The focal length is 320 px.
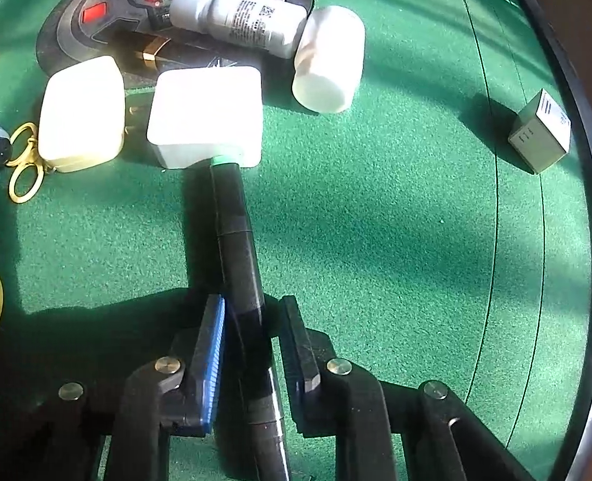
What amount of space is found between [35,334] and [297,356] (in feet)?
0.406

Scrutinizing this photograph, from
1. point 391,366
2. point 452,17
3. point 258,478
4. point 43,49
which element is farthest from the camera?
point 452,17

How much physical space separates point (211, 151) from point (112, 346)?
9.7cm

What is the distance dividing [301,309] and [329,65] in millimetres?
111

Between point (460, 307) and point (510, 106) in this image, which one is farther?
point (510, 106)

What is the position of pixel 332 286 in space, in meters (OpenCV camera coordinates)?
(0.016, 0.020, 0.137)

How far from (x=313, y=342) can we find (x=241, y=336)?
0.032 meters

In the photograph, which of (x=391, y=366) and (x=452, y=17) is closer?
(x=391, y=366)

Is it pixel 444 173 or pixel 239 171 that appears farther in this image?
pixel 444 173

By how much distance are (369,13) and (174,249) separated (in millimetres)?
224

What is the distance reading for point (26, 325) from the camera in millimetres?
109

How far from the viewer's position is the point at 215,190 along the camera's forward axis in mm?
132

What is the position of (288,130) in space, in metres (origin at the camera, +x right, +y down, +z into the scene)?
(-0.003, -0.056, 0.155)

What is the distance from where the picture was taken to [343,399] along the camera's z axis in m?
0.071

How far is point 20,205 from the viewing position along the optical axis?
12.3cm

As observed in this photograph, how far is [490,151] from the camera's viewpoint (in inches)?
6.87

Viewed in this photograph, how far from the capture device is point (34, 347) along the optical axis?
0.350ft

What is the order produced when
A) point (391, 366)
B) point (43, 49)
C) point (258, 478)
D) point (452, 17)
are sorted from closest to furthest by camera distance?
point (258, 478) → point (391, 366) → point (43, 49) → point (452, 17)

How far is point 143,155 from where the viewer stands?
141 millimetres

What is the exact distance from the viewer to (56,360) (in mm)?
108

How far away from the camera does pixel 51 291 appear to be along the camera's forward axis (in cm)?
11.6

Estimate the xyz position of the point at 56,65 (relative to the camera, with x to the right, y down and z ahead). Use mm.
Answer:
(-162, -121, 149)

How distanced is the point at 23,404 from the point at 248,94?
0.613 ft
